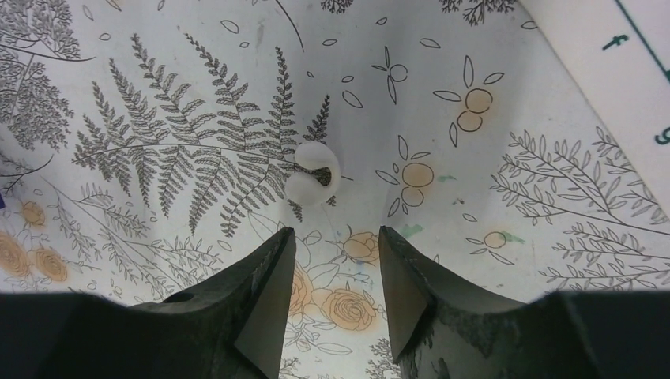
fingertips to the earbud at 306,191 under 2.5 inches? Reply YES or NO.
YES

